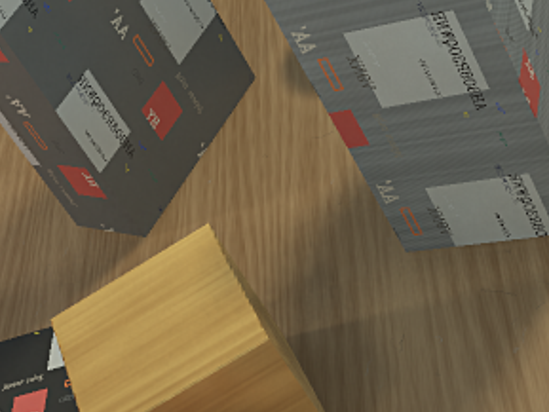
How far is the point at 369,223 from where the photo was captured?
518 millimetres

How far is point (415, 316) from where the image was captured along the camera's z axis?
0.477m

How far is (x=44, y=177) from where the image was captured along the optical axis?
0.571 metres

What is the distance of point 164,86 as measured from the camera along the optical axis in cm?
56.6

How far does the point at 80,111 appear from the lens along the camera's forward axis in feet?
1.740
